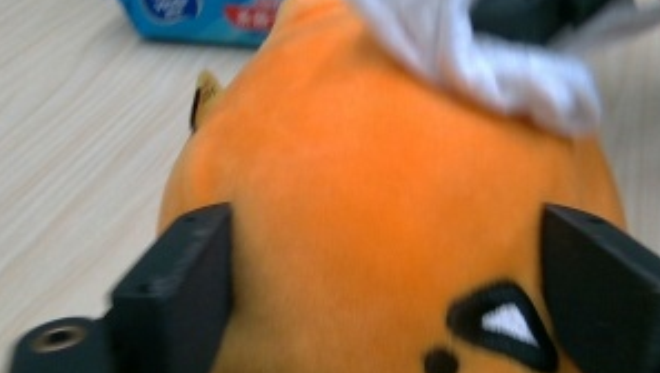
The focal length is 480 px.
Input: depth from camera for the orange plush toy at column 372, row 238
In cm, please. Leave out the unit.
Output: 9
Input: Distance of point column 127, row 229 from the lens? In cm, please. Leave out the unit.
Output: 20
Input: Estimate depth: point column 592, row 152. In cm, please. Leave out the unit.
Output: 12
Input: From where the camera sits, does point column 434, row 1 lie nearer than point column 67, row 196?
Output: Yes
Input: Between point column 274, row 123 and point column 267, row 27, which is nearer the lens?
Output: point column 274, row 123
Input: How far does point column 7, row 214 lie from the point of view of this shot? In cm, please. Leave out the unit.
Output: 21
